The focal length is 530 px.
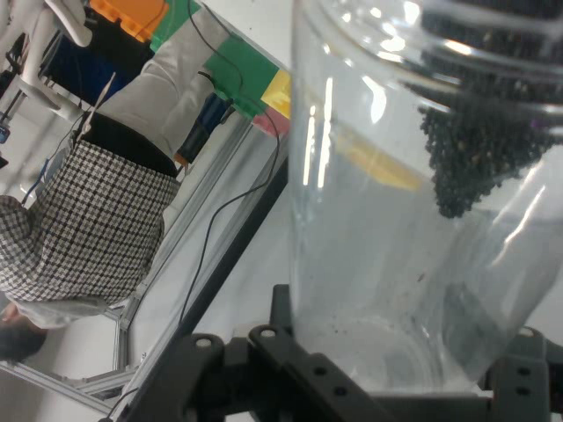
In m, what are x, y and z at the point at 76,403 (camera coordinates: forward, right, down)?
(1.997, -0.764, 0.718)

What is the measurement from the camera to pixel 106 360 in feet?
7.62

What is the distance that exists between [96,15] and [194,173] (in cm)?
122.0

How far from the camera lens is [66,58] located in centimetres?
215.3

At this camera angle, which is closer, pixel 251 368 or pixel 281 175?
pixel 251 368

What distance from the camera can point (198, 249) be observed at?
2.38m

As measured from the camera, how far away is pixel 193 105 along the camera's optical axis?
187.8 centimetres

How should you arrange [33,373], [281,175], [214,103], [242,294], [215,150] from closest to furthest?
1. [281,175]
2. [242,294]
3. [33,373]
4. [214,103]
5. [215,150]

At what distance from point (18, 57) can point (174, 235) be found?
3.654 ft

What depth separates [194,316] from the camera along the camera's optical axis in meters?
0.72

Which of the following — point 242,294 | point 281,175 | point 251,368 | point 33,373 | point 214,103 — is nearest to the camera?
point 251,368

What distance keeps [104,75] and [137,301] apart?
43.74 inches

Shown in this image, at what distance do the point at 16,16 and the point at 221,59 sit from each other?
0.96 m

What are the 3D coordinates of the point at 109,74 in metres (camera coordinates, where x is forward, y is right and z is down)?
(2.168, -0.696, -0.552)

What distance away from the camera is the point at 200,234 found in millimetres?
2480

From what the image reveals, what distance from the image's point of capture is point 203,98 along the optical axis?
6.400 feet

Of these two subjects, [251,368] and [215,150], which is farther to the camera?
[215,150]

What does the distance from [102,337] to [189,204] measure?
0.79 m

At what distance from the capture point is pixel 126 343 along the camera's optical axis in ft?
7.91

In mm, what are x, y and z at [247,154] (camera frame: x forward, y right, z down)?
(2549, -164, -271)

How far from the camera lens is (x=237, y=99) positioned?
206.3 centimetres

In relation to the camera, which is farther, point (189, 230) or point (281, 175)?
point (189, 230)

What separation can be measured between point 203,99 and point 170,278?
2.995 feet
